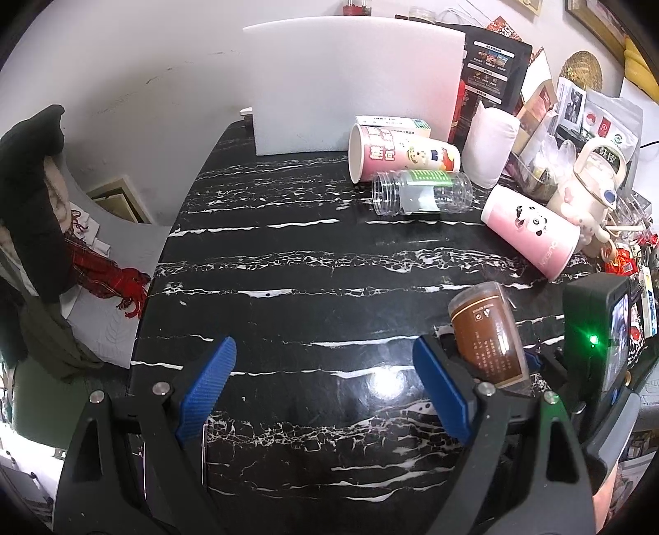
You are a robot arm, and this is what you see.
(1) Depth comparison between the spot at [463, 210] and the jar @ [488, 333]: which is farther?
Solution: the spot at [463, 210]
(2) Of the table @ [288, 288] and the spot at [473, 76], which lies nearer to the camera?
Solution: the table @ [288, 288]
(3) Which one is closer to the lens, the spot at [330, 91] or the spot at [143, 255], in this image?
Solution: the spot at [330, 91]
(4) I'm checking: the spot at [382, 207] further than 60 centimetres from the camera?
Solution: no
